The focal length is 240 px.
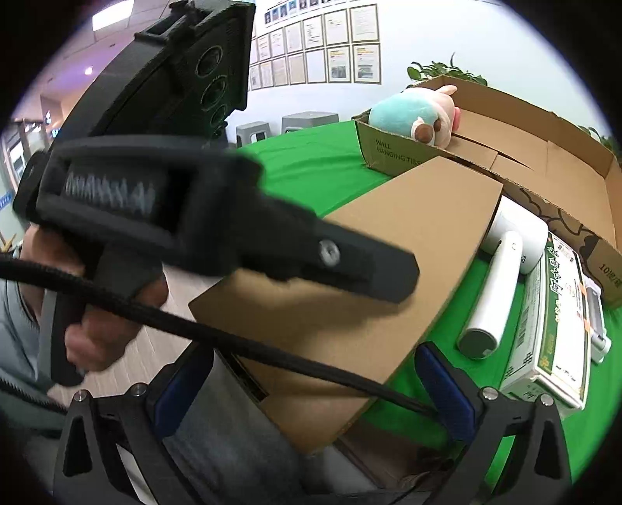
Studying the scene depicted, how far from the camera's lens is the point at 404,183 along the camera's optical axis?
166mm

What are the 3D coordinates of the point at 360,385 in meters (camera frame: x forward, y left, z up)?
(0.079, -0.018, -0.043)

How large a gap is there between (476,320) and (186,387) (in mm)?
143

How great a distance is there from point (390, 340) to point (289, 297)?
0.049m

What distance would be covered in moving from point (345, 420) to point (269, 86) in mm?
2441

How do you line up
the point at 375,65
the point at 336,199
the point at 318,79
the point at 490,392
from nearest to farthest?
1. the point at 490,392
2. the point at 336,199
3. the point at 375,65
4. the point at 318,79

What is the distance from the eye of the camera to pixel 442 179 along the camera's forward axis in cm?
16.6

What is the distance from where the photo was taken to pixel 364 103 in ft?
4.252

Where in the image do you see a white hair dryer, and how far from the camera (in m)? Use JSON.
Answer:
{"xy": [502, 280], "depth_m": 0.115}

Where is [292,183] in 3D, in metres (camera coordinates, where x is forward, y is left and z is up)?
(0.284, 0.024, 0.103)

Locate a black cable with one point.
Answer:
(217,338)

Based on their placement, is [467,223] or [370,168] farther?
[370,168]

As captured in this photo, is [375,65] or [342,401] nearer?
[342,401]

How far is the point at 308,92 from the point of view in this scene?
1525 millimetres

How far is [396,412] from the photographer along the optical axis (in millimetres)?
103

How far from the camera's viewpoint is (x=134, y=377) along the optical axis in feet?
2.346

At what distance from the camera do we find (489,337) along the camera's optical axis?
0.096 meters

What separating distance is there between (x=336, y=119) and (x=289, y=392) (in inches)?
61.00

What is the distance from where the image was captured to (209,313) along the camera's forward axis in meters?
0.105
